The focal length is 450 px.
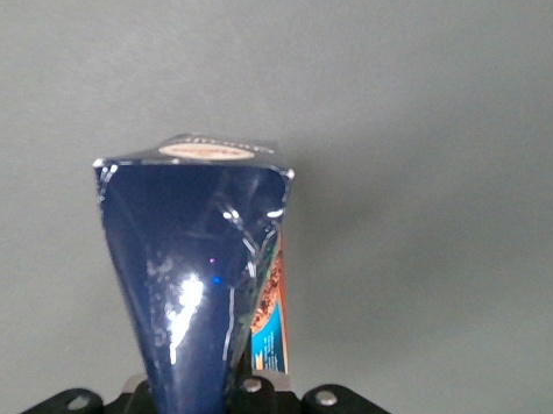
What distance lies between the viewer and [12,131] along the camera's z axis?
0.350 m

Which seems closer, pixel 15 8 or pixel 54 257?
pixel 15 8

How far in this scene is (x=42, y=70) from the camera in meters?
0.341

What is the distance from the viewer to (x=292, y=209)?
0.380 meters

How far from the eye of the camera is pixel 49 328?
0.391m

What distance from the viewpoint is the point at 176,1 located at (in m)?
0.338

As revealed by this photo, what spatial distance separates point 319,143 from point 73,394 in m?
0.293

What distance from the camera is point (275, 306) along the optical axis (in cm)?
25.0

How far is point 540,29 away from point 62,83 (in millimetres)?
377

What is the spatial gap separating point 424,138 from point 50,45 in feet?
1.006

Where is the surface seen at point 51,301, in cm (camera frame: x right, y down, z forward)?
(-19.9, 8.4, 38.6)

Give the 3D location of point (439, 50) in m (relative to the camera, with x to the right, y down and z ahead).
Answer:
(0.127, -0.123, 0.359)

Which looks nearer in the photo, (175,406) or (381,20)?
(175,406)

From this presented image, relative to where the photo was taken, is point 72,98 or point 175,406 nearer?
point 175,406

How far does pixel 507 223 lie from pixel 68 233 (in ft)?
1.221

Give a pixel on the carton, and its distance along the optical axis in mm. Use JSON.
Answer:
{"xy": [199, 262], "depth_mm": 110}

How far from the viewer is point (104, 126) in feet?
1.163

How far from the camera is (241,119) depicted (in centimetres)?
36.1
